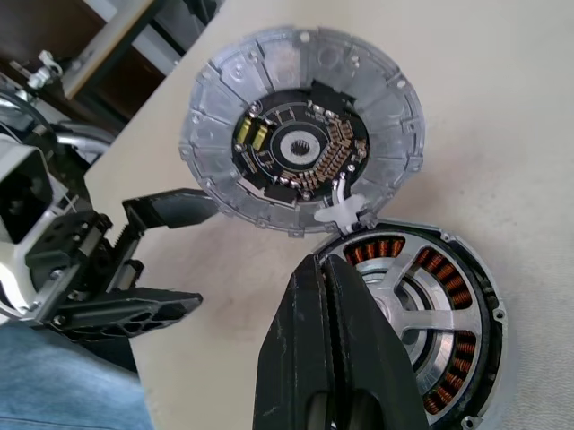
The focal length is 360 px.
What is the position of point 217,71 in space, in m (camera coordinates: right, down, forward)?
(-0.021, -0.043, 0.110)

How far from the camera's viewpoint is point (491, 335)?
11.0cm

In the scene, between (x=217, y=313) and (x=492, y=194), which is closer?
(x=492, y=194)

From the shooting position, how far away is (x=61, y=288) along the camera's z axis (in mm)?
174

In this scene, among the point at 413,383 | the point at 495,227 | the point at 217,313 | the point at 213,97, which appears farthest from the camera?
the point at 217,313

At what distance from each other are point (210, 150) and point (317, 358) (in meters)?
0.089

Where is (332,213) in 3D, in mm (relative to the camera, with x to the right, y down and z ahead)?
(19, 2, 143)

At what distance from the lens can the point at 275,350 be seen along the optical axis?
0.066m

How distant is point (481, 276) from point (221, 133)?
102mm

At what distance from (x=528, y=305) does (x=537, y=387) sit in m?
0.028

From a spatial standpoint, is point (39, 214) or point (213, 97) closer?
point (213, 97)

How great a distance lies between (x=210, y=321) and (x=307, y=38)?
0.185 metres

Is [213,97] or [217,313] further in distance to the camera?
[217,313]

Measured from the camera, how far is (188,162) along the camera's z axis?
0.133 metres

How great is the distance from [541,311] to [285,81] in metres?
0.124

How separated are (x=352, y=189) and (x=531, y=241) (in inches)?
3.00

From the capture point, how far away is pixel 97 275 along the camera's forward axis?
0.196 m

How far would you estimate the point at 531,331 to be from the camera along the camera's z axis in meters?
0.128

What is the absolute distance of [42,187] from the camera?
7.26 inches

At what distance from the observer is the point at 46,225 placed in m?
0.192

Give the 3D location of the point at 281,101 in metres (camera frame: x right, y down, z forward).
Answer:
(-0.001, -0.036, 0.120)

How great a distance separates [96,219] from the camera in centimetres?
20.0

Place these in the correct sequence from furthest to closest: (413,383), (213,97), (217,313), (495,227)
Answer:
(217,313), (495,227), (213,97), (413,383)
